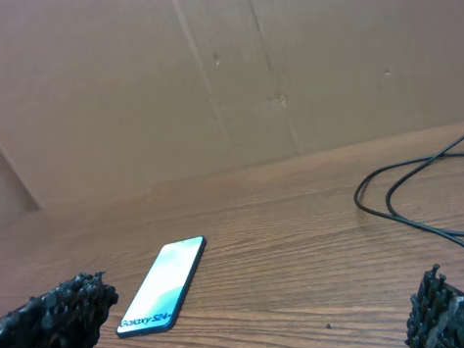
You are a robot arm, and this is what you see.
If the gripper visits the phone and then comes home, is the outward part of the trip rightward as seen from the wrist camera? no
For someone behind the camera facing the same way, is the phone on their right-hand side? no
